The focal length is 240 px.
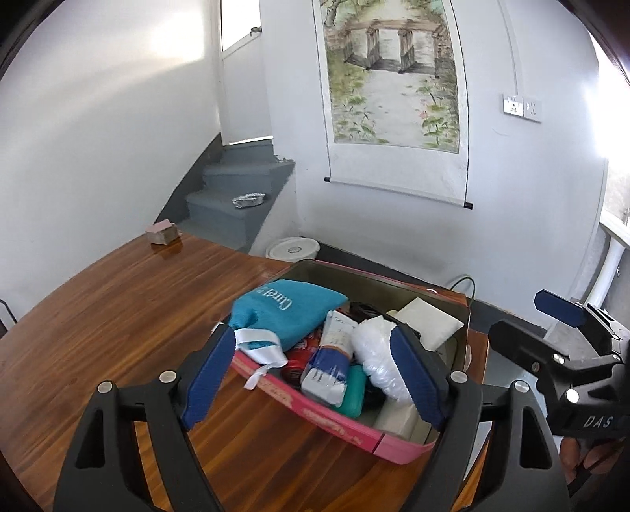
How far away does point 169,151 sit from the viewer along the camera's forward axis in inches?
62.22

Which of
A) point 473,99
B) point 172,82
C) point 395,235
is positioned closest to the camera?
point 473,99

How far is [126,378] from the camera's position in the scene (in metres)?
0.237

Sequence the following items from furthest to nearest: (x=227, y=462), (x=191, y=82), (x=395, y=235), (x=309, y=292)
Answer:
(x=191, y=82)
(x=395, y=235)
(x=309, y=292)
(x=227, y=462)

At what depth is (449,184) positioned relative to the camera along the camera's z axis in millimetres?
884

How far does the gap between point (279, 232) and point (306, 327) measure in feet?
4.534

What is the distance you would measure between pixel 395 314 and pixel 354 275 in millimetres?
83

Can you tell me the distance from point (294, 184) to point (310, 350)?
4.678ft

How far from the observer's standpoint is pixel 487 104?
592mm

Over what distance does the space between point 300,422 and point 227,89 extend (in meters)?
2.303

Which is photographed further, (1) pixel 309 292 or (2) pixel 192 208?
(2) pixel 192 208

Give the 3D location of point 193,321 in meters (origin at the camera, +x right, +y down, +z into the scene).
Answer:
(-0.180, 0.090, 0.335)

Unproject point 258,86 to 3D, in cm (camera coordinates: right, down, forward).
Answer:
(-38.6, -131.0, 141.4)

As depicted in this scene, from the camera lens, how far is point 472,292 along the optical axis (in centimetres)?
101.6

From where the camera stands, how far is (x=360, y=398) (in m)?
0.173

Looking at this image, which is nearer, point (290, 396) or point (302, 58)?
point (290, 396)

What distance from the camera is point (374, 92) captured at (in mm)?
886

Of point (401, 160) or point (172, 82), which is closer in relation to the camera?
point (401, 160)

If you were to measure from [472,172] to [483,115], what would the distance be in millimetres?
255

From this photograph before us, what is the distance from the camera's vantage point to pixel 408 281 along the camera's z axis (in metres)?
1.249

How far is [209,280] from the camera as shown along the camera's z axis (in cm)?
43.1

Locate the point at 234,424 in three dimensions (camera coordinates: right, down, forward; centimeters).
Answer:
(-7.8, 16.5, 19.9)

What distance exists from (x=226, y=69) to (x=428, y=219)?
2.010m
